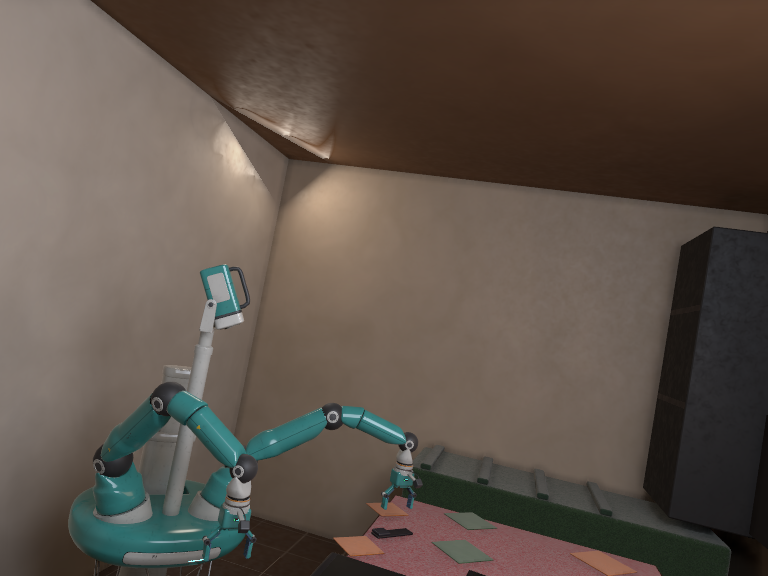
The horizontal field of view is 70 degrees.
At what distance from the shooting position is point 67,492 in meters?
2.364

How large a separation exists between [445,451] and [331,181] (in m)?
1.936

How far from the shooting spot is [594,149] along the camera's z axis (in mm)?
2609

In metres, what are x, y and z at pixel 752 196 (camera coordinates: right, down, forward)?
(1.925, -0.478, 2.850)

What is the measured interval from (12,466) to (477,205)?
2.745 meters

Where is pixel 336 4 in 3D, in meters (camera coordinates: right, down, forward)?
(-0.155, -0.924, 1.778)

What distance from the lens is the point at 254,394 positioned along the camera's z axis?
3.738 meters

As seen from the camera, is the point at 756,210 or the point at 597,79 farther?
the point at 756,210

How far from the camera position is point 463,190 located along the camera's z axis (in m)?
3.529

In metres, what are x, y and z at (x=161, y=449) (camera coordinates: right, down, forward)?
(-0.762, 0.553, 1.869)

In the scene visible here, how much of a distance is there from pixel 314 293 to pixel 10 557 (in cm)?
211.7

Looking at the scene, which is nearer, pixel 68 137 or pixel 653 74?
pixel 653 74

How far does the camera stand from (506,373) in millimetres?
3355

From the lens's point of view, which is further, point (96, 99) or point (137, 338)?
point (137, 338)

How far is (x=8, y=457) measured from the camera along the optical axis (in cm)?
205.0

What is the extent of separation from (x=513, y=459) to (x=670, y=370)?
1.028 m

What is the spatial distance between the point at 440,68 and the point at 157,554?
189.2cm

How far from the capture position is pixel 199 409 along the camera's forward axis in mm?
1444

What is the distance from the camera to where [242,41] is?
2.167 meters

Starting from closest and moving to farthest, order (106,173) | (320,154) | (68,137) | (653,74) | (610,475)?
(653,74)
(68,137)
(106,173)
(610,475)
(320,154)

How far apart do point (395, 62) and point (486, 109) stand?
498 mm

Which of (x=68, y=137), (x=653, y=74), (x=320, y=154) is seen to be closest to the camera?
(x=653, y=74)

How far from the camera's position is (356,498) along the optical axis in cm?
350.1
